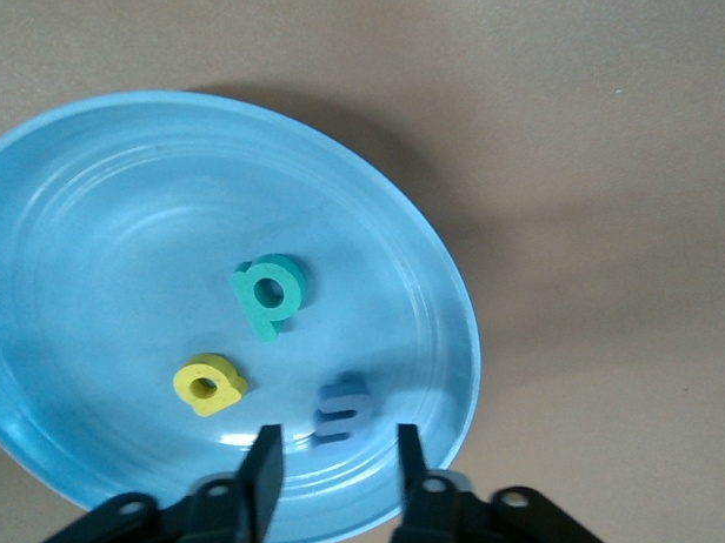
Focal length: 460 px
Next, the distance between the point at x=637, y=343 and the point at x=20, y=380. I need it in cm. approx. 25.1 cm
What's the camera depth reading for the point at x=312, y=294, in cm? approx. 17.2 cm
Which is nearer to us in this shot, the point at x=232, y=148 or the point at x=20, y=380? the point at x=232, y=148
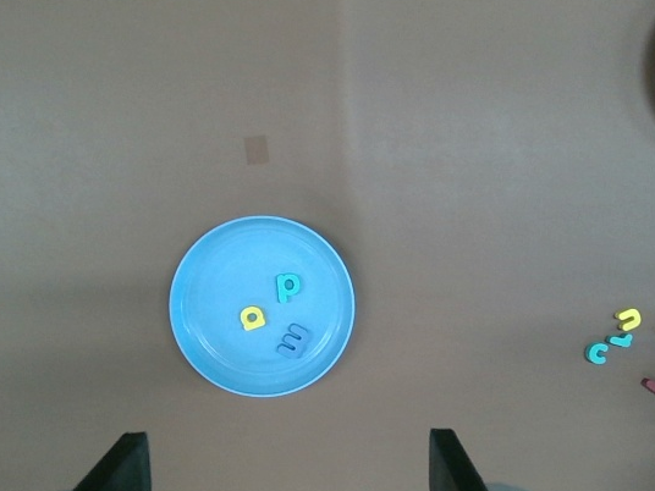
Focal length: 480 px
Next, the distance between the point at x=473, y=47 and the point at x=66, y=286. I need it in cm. approx. 51.7 cm
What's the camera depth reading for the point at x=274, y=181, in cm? approx. 51.9 cm
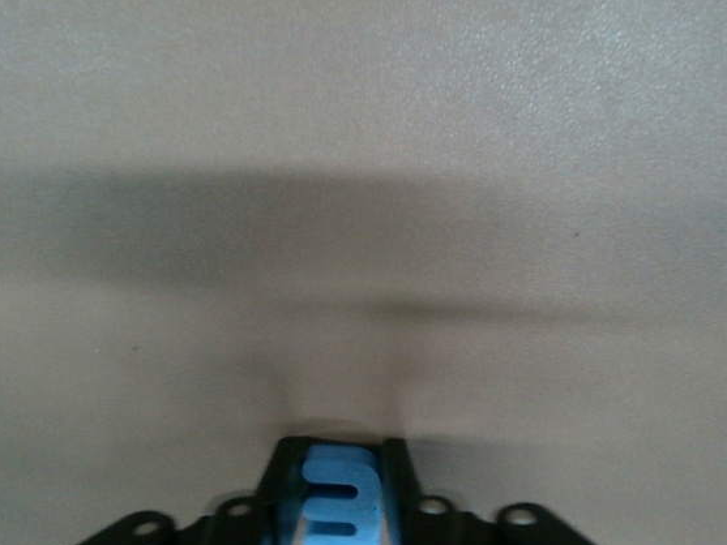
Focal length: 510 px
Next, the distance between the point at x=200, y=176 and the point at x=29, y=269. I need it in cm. approx. 5.8 cm
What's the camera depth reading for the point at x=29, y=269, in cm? approx. 14.4 cm
